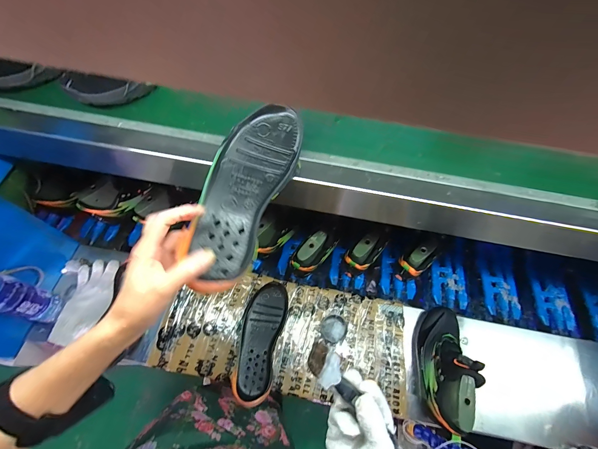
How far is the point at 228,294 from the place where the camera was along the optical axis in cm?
68.1

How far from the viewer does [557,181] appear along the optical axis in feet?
1.369

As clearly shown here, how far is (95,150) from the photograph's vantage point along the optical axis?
0.598 m

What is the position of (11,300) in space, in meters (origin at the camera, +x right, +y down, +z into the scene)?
(-0.567, 0.149, 0.552)

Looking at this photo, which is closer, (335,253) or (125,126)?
(125,126)

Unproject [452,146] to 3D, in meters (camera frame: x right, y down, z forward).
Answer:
(0.235, -0.118, 0.426)

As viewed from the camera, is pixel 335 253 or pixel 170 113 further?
pixel 335 253

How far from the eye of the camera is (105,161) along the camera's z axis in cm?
62.0

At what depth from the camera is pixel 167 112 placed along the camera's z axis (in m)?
0.471

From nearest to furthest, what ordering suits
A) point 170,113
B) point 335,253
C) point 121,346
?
point 121,346 → point 170,113 → point 335,253

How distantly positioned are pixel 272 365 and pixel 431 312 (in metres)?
0.389

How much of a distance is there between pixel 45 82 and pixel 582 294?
1296mm

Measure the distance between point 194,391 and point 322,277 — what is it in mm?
479

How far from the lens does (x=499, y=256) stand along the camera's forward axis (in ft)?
2.595

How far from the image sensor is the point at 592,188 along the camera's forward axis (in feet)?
1.394

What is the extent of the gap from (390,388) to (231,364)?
0.352m

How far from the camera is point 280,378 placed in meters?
0.606

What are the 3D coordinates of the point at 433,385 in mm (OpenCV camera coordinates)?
(271, 326, 565)

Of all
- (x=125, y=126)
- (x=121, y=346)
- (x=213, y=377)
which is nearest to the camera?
(x=121, y=346)

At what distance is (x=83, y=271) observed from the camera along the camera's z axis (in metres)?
0.677

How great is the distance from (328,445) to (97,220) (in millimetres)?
765

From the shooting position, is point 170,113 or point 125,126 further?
point 170,113

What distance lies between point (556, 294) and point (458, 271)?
0.264m
